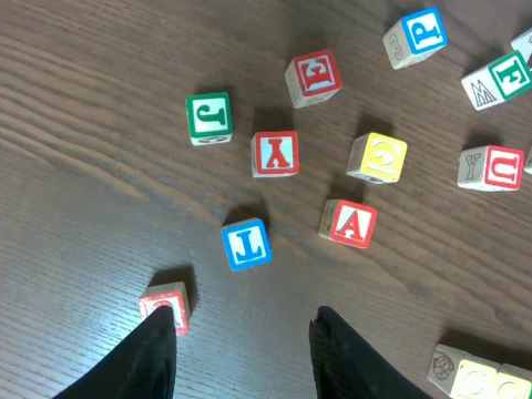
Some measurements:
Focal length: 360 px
How far ahead, along the approach direction, is the green-lettered block at (207,105) from the gripper fingers? Answer in a sentence. Answer: The green-lettered block at (207,105) lies ahead of the gripper tips, along the gripper axis, by 18 cm.
What's the end-effector-frame vertical offset between the gripper's line and the green-lettered block at (207,105)? Answer in a sentence. Answer: Aligning the fingers with the green-lettered block at (207,105), as seen in the wrist camera, takes a vertical move of 2 cm up.
Determine how far the end effector tips are from the yellow block at (385,151). Answer in a sentence. Answer: The Euclidean distance from the gripper fingertips to the yellow block at (385,151) is 21 cm.
For alignment with the green-lettered block at (207,105), would you move the gripper left or right? Answer in a sentence. Answer: Relative to the end effector, the green-lettered block at (207,105) falls on the left.
